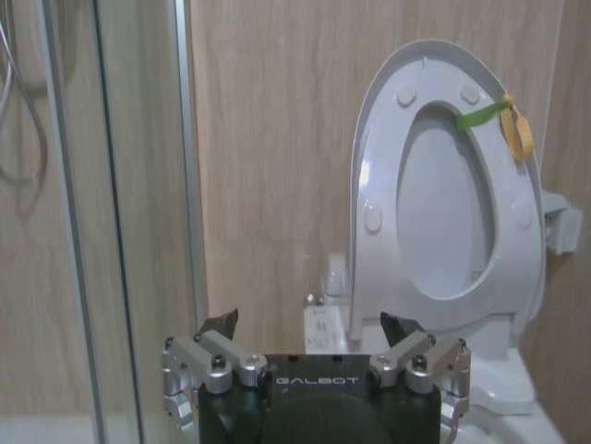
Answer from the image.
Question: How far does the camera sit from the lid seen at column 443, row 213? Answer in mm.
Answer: Approximately 648 millimeters.

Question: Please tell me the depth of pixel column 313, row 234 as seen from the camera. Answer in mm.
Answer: Around 929 millimeters.

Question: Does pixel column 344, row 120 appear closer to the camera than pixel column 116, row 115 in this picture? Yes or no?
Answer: No

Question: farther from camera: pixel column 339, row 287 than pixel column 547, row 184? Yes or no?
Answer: No

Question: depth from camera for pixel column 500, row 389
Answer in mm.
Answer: About 594 millimeters.

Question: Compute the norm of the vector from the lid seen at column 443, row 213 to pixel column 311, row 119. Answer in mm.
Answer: 422 millimeters or so.

